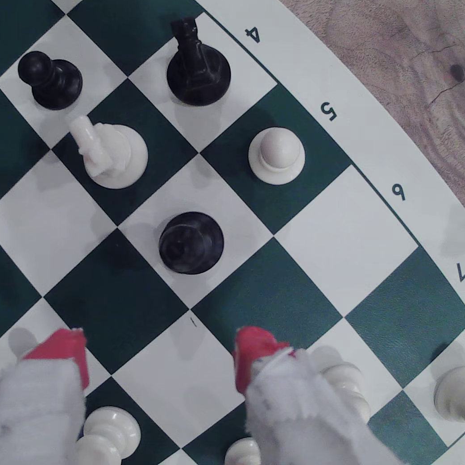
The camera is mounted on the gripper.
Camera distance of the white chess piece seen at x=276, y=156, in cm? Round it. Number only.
16
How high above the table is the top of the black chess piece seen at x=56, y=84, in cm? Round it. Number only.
3
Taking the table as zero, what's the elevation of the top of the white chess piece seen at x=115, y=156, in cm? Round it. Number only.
4
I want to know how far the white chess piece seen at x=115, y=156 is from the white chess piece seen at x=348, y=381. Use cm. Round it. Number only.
11
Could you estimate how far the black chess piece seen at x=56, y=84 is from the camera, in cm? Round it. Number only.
18
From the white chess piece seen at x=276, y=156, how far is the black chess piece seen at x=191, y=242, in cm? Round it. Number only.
4
